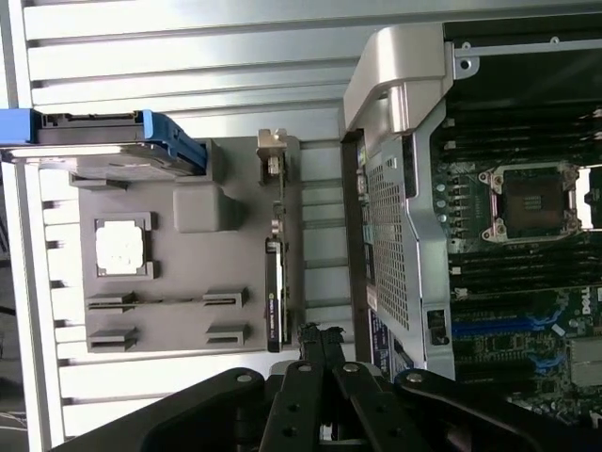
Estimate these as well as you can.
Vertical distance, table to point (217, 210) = 5.7 inches
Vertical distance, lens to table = 14.6 inches
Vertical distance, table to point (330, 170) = 0.0 inches
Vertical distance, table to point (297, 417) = 11.5 inches
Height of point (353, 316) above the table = 0.6 inches
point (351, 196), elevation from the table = 0.7 inches
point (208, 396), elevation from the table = 11.1 inches
